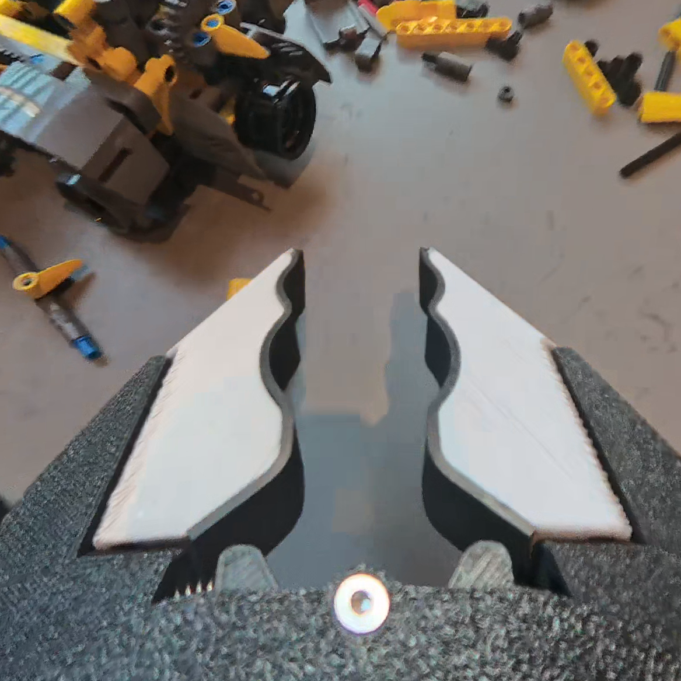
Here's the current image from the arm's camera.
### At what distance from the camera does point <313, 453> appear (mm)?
175 millimeters

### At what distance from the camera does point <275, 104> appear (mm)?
168 millimeters

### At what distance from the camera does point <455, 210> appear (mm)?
197 millimeters

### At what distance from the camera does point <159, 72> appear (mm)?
160 millimeters

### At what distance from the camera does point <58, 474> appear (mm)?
74 millimeters

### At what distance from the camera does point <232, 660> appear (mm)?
51 millimeters

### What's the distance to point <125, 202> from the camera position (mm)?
180 millimeters

